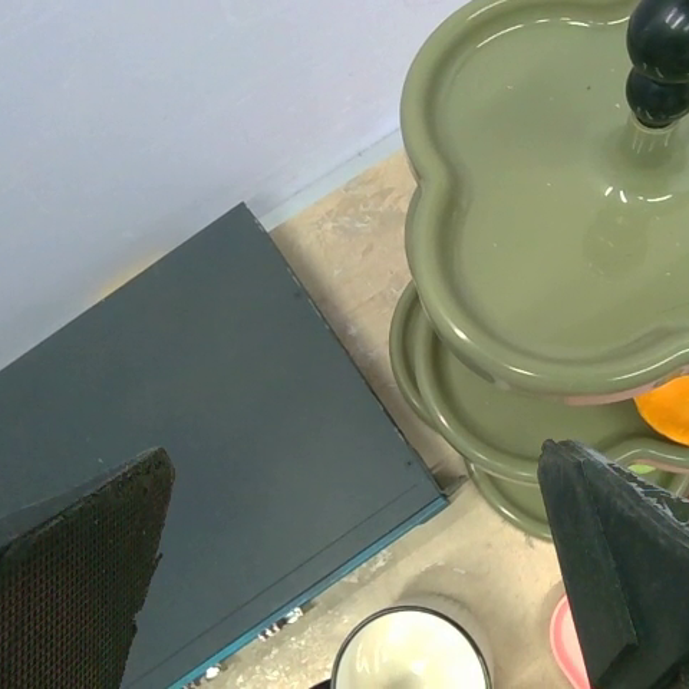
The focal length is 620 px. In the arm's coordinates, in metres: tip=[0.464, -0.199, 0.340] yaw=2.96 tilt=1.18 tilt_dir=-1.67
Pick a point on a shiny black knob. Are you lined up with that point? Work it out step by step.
Shiny black knob: pixel (682, 29)
Going straight down, the gripper lands at: (468, 529)
Gap right in the picture ~ 0.088 m
Gap up in the picture ~ 0.115 m
Picture right, in the arm's axes = (cos(yaw), sin(yaw)) = (cos(2.96), sin(2.96)) = (-0.984, 0.181)
Picture up, in the arm's axes = (-sin(yaw), cos(yaw)) = (-0.181, -0.984)
Move = gap right * picture right + gap up * picture up = 0.088 * (-0.984, 0.181) + 0.115 * (-0.181, -0.984) = (-0.107, -0.097) m
Target = tip + move = (0.464, -0.199) + (-0.107, -0.097) = (0.357, -0.296) m
Length of the move = sqrt((-0.107)**2 + (-0.097)**2) = 0.144 m
Lined up (within 0.02 m)? 0.144 >= 0.02, so no
